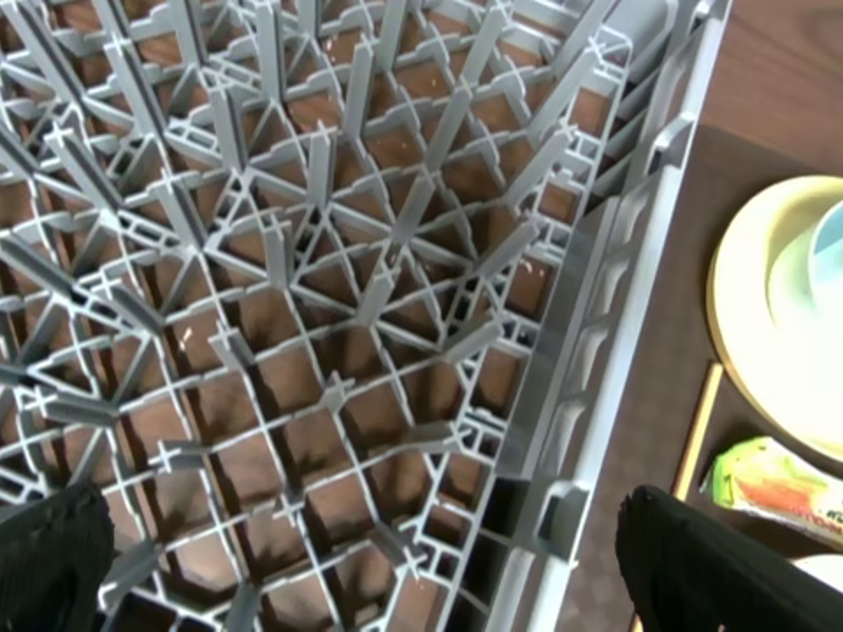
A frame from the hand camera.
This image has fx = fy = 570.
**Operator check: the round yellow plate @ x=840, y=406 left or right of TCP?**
right

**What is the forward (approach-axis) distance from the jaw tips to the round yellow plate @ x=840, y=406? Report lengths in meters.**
around 0.222 meters

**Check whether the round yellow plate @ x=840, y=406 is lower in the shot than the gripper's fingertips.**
no

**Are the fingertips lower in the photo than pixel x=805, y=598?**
no

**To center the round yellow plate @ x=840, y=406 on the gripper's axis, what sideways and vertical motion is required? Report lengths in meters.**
right by 0.300 meters, down by 0.133 meters

